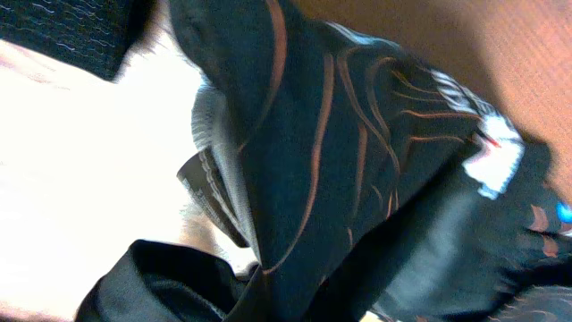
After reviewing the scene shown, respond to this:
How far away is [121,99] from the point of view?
158 millimetres

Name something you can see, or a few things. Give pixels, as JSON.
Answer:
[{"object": "black cloth", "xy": [357, 161]}]

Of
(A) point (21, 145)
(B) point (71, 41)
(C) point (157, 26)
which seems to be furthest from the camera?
(A) point (21, 145)

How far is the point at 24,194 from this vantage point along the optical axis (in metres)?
0.178

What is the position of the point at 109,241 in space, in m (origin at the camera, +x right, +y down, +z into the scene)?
(-0.125, 0.056, 0.201)

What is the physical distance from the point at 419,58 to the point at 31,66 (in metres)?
0.205

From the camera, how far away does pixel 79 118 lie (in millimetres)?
160

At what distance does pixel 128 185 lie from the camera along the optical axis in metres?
0.183

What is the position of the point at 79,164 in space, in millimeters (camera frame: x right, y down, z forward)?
(-125, 2, 173)

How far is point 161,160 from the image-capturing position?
177 mm

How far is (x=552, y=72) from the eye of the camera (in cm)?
17.5

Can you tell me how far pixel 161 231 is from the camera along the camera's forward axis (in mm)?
201

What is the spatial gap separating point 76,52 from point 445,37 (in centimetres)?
18.0

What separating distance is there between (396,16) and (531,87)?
0.335ft

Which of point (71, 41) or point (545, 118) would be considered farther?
point (545, 118)

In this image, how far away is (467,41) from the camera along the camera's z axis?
0.530ft

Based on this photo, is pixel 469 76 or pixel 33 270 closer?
pixel 469 76

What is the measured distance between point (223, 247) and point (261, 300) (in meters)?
0.160
